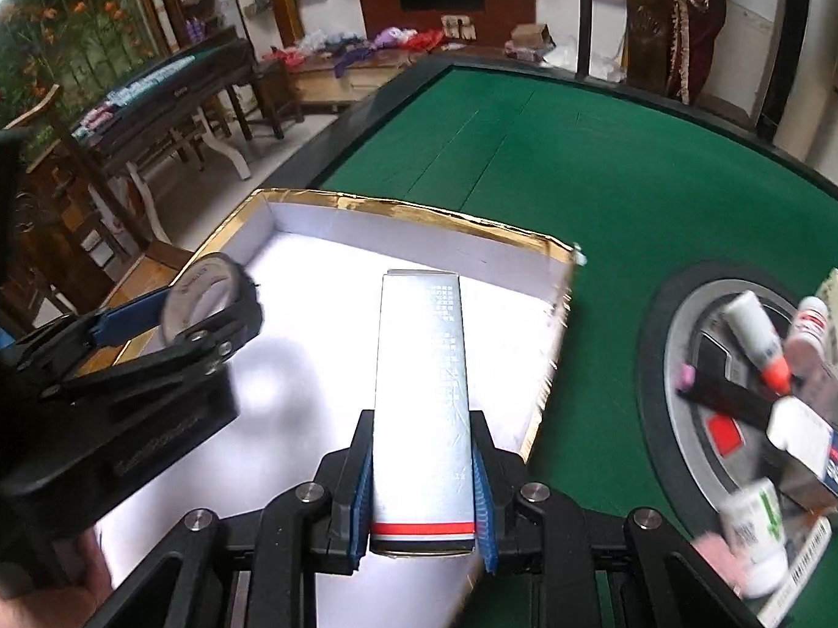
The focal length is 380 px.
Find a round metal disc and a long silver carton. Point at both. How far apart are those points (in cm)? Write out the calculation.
Round metal disc: pixel (680, 331), depth: about 19.6 cm
Long silver carton: pixel (419, 398), depth: about 10.7 cm
Offset across the image: about 16.3 cm
Depth offset = 19.6 - 10.7 = 8.9 cm
Straight-line distance = sqrt(offset across the image^2 + depth offset^2) = sqrt(16.3^2 + 8.9^2) = 18.6 cm
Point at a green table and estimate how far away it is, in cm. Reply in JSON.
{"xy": [610, 165], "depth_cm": 29.5}
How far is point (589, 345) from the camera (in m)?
0.201
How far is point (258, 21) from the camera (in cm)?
187.6
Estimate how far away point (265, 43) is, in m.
2.037
